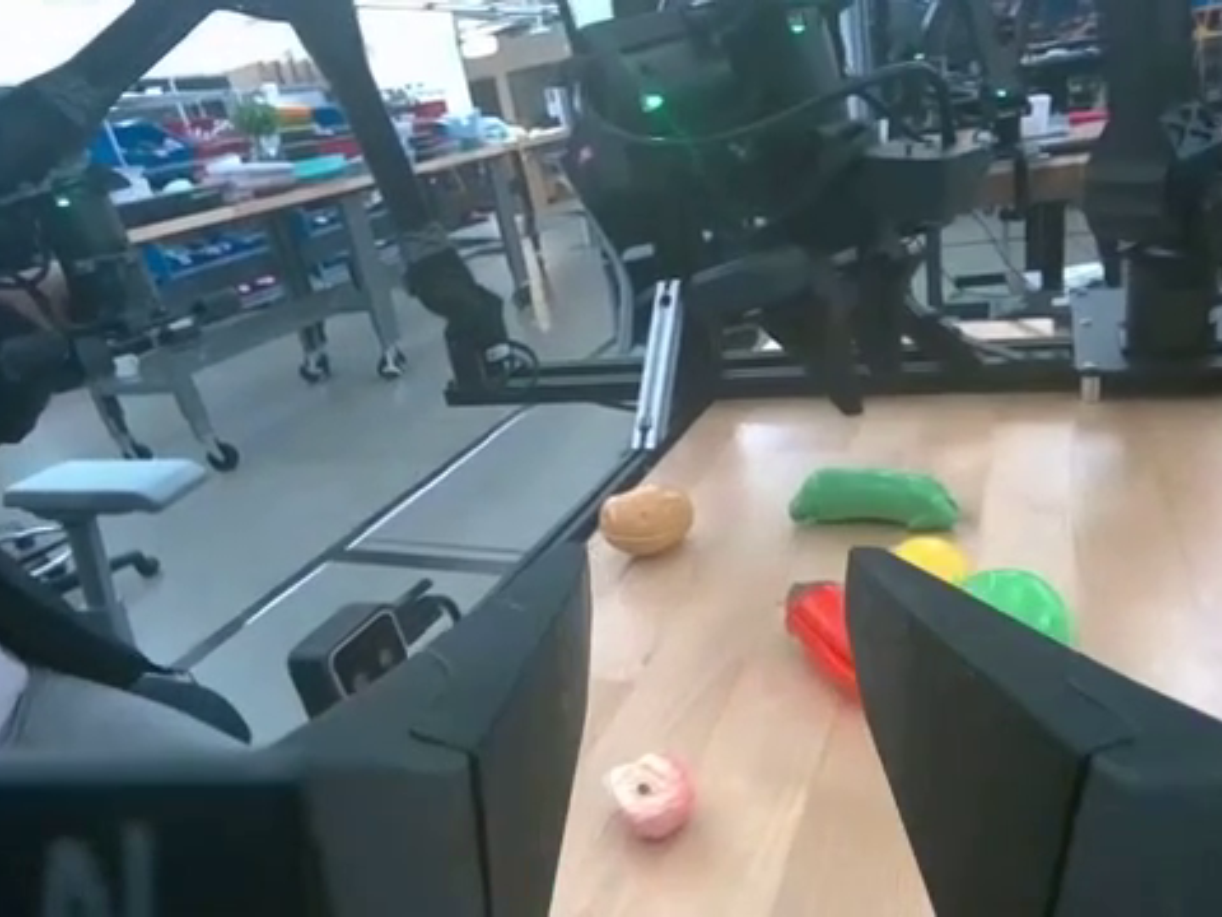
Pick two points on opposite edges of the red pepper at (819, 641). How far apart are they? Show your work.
Real size ≈ 4.3 cm
Edges: (811, 583), (825, 676)
Size in the image = √((825 - 811)² + (676 - 583)²) = 94 px
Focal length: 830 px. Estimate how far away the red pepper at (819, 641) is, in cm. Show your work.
Depth = focal length · real size / size in the image = 830 · 4.3 / 94 = 38.0 cm
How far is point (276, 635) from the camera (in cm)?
220.2
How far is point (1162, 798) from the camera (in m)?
0.052
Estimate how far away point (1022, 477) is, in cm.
50.5
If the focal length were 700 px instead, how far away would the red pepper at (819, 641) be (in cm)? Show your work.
Depth = focal length · real size / size in the image = 700 · 4.3 / 94 = 32.0 cm
